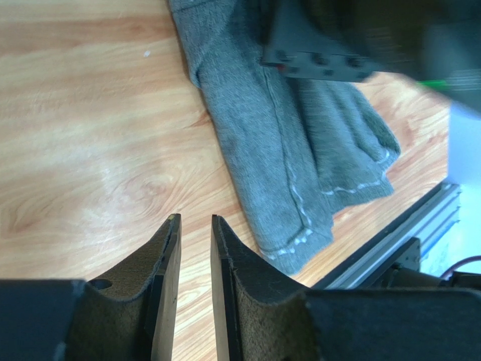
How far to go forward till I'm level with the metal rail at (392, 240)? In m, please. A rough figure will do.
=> ~0.15 metres
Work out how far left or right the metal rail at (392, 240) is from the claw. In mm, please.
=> 276 millimetres right
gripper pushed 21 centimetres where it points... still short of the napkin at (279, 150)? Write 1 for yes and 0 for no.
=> 0
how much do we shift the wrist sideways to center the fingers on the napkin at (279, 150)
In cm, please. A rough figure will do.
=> 7 centimetres right
